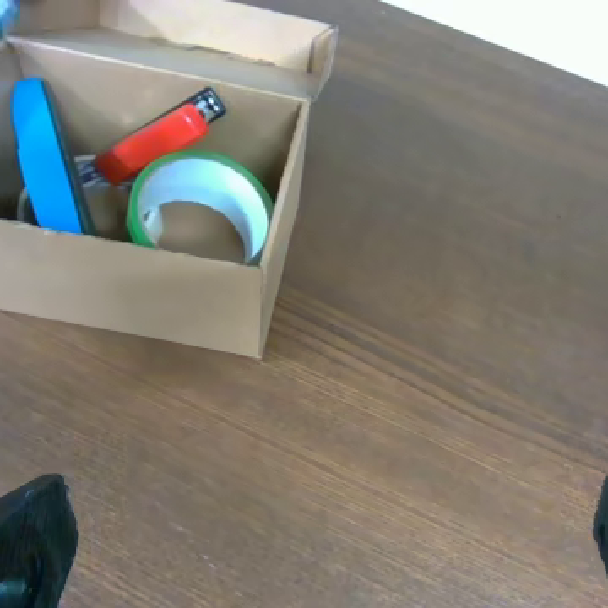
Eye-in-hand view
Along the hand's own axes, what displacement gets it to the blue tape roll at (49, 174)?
left by 16.7 centimeters, up by 0.8 centimeters, forward by 23.9 centimeters

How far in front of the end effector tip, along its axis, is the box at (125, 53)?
~32.2 centimeters

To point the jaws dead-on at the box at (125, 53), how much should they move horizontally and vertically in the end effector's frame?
left by 14.3 centimeters, up by 7.1 centimeters

